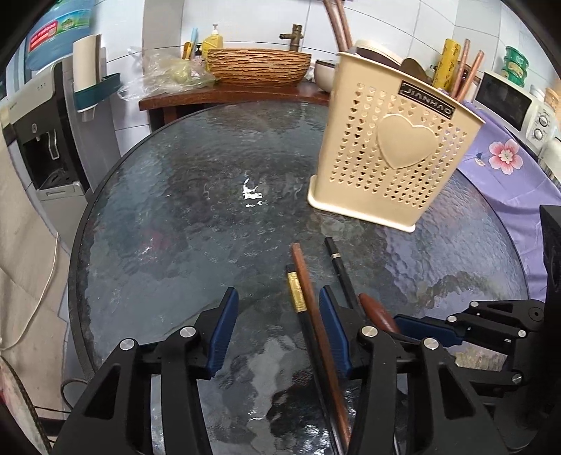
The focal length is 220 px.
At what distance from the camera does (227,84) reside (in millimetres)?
587

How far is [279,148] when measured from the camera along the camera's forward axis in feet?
1.01

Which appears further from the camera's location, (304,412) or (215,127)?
(215,127)

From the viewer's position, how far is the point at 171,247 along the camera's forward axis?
17.3 centimetres

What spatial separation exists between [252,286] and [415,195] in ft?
0.58

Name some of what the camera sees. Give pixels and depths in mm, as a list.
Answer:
- brown wooden chopstick (309, 291): 156 mm
- beige utensil holder (396, 154): 156 mm

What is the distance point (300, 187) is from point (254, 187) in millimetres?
54

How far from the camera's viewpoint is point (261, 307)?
0.15 metres

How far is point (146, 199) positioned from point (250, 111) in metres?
0.33

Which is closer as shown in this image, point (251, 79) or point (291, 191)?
point (291, 191)

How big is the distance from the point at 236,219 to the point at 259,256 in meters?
0.05

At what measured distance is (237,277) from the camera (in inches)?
6.45

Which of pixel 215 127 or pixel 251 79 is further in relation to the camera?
pixel 251 79

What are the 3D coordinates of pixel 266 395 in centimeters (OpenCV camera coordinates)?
(-0.9, 10.2, 10.9)

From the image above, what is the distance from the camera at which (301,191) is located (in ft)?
0.80

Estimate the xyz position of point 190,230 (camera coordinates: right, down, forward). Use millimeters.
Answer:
(-83, -5, 188)

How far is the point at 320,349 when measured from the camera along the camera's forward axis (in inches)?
5.10

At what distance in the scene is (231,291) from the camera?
4.53 inches
